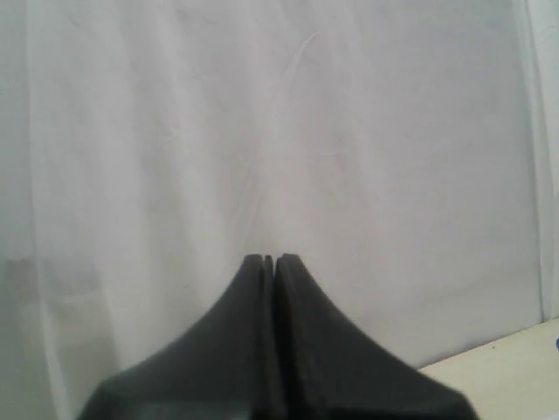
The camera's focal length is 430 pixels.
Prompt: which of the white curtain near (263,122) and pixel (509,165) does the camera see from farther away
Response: pixel (509,165)

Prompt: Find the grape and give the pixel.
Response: no grape in this image

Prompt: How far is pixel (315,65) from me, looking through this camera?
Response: ~798 mm

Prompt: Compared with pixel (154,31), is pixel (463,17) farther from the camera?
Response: yes

